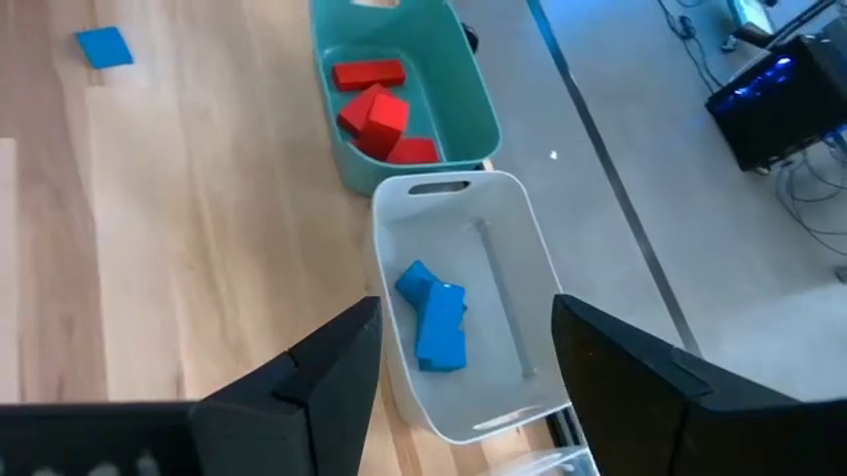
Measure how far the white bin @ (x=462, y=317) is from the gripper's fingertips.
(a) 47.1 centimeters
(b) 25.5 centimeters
b
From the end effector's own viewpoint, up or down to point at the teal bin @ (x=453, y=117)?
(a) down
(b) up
b
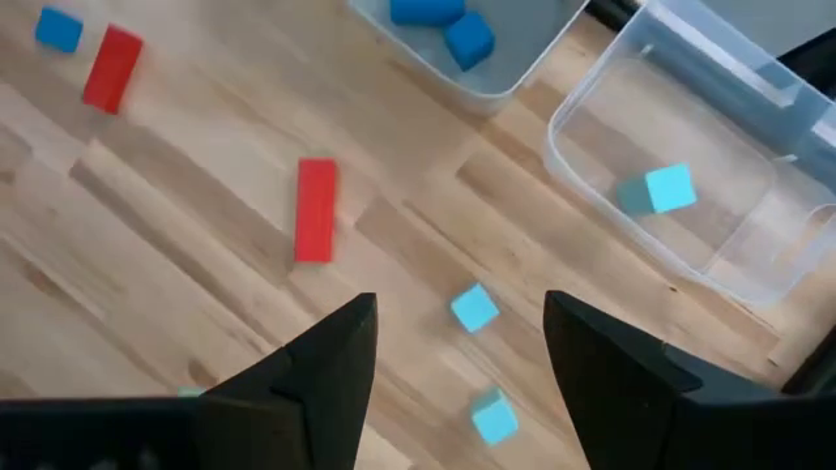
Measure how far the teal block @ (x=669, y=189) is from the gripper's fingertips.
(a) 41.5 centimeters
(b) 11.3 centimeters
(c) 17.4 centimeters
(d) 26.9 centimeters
d
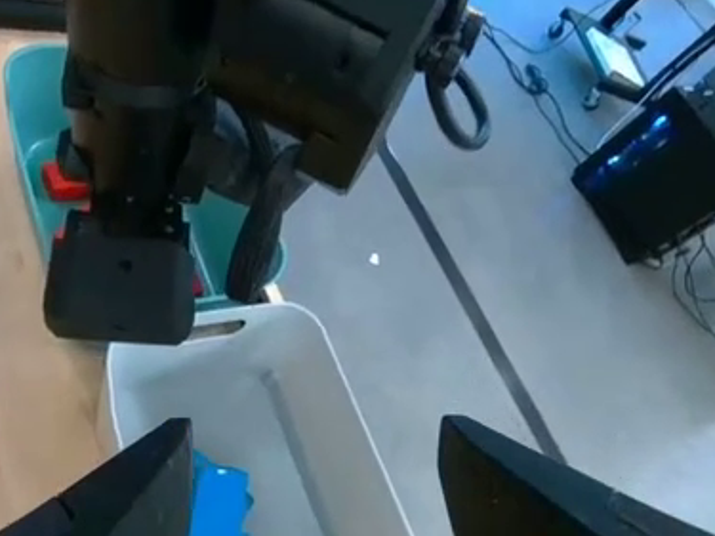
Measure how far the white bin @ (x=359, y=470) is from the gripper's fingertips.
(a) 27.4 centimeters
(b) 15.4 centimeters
a
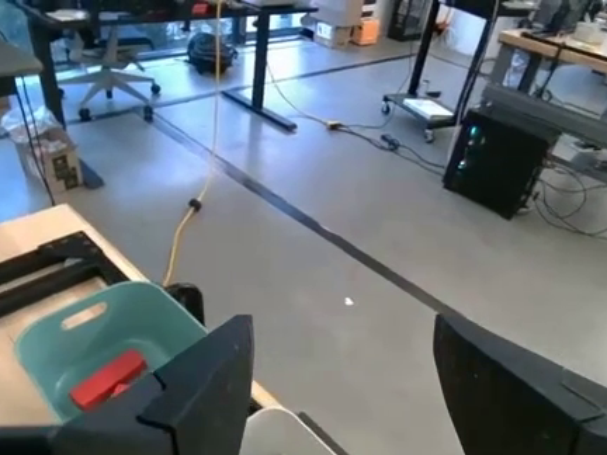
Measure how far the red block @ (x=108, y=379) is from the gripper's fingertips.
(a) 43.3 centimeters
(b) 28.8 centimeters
a
